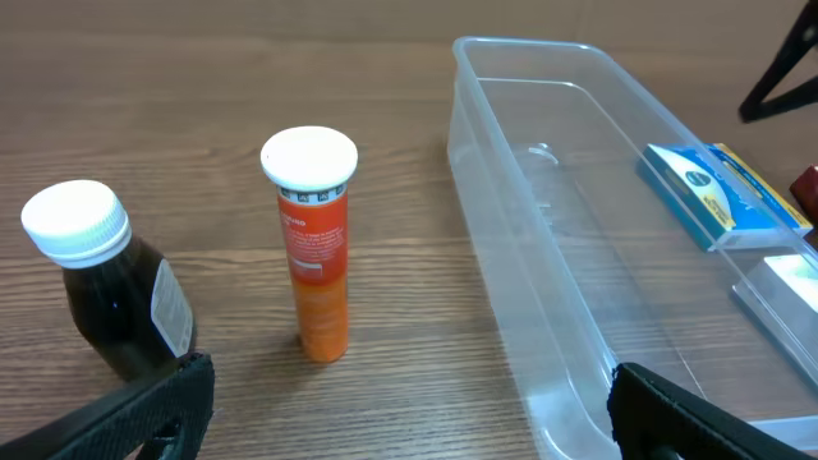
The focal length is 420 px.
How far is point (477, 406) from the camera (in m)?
0.229
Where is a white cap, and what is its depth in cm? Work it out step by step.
Position in the image: (72, 216)
Endpoints: (57, 184), (96, 263)
Apparent size = sqrt((96 - 57)^2 + (263 - 184)^2) = 88 px
Real size: about 3.3 cm
Distance from the camera = focal length * real size / apparent size = 420 * 3.3 / 88 = 15.8 cm
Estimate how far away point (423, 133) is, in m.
0.416
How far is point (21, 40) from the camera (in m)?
0.471
